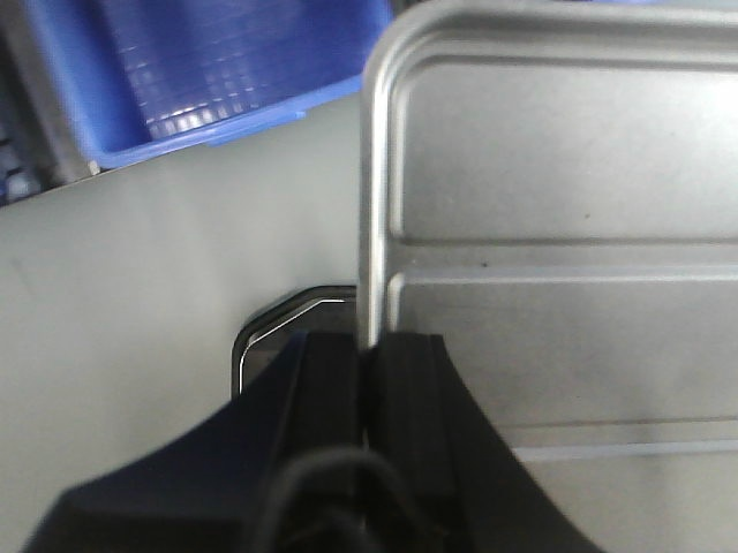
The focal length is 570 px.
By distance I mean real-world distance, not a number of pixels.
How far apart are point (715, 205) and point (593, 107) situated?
4.0cm

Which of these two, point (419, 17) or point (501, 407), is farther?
point (501, 407)

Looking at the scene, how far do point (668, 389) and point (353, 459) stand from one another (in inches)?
4.15

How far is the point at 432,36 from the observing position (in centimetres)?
11.0

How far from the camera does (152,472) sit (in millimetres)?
66

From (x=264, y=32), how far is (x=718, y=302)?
2.321 ft

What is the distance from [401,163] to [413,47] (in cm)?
2.3

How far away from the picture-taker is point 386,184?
121mm

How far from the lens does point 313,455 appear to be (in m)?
0.079

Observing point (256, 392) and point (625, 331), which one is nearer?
point (256, 392)

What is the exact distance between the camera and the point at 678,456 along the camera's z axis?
0.153 meters

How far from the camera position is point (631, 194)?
131 millimetres

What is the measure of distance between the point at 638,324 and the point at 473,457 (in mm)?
85

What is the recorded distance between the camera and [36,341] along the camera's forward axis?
0.898m

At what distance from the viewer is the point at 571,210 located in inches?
5.15

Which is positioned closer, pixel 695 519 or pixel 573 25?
pixel 573 25

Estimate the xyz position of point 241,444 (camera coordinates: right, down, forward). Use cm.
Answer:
(-1.6, 2.5, 7.5)

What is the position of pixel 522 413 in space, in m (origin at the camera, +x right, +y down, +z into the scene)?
(0.042, 0.040, 0.146)

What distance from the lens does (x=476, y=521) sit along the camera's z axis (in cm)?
6.4

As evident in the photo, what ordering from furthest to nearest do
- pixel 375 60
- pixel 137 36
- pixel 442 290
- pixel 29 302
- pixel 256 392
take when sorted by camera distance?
pixel 29 302
pixel 137 36
pixel 442 290
pixel 375 60
pixel 256 392

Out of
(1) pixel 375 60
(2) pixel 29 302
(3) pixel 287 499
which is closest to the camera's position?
(3) pixel 287 499

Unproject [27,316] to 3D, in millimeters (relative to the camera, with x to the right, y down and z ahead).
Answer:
(-524, 93, 896)

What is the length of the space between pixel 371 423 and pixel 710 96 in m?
0.100
